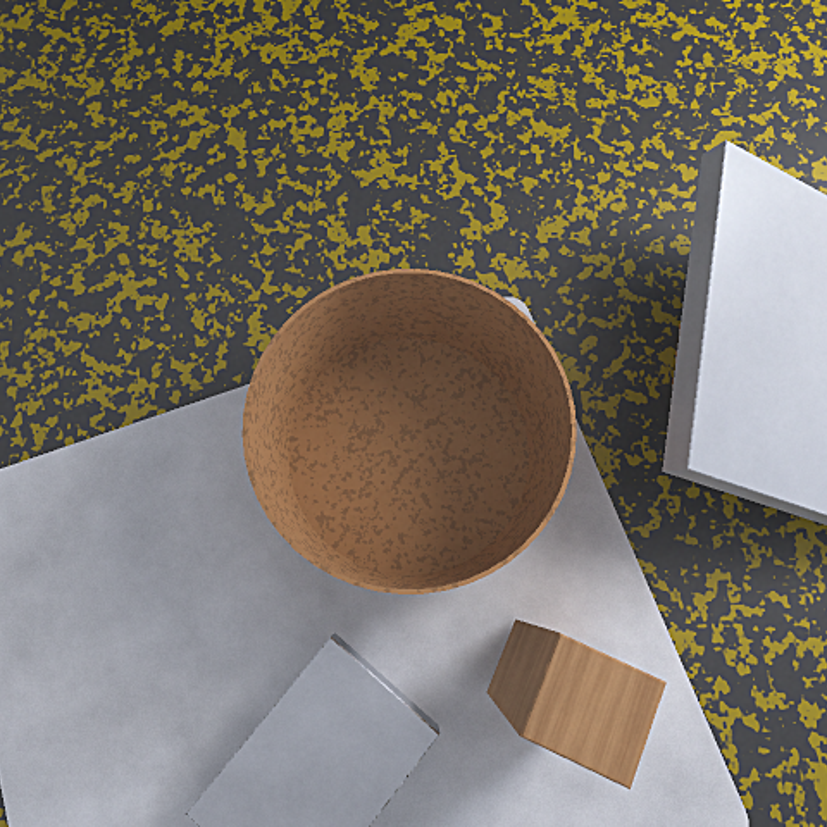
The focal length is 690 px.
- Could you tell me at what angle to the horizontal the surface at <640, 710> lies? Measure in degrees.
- roughly 0°
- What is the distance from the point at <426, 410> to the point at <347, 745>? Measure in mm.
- roughly 181 millimeters
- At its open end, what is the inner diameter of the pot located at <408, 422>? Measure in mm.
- roughly 153 millimeters
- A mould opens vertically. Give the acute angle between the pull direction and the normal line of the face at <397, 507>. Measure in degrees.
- roughly 0°
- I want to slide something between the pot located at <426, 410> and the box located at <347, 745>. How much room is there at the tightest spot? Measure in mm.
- roughly 32 millimeters
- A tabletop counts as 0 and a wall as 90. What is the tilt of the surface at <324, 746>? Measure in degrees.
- roughly 0°
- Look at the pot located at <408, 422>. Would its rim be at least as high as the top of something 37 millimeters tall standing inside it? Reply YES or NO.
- YES
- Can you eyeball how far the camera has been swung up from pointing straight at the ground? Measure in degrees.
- roughly 14°
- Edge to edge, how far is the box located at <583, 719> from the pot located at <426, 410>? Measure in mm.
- roughly 31 millimeters
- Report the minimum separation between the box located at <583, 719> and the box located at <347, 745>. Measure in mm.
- roughly 31 millimeters
